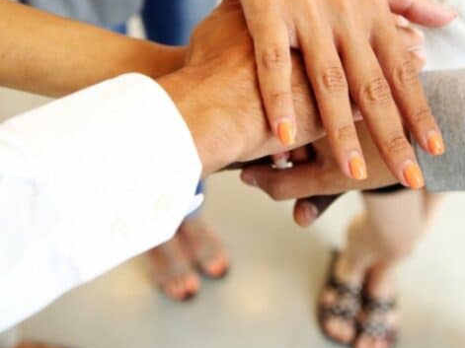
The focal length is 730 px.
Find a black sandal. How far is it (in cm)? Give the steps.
Location: (339, 304)
Endpoints: (336, 250), (341, 345)
Size in pixels = sqrt((341 - 336)^2 + (345 - 250)^2) = 95 px
Real size ≈ 18.4 cm
Distance = focal length * real size / size in pixels = 730 * 18.4 / 95 = 141.4 cm
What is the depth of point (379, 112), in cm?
75.7
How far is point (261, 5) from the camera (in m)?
0.789
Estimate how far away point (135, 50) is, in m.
0.847
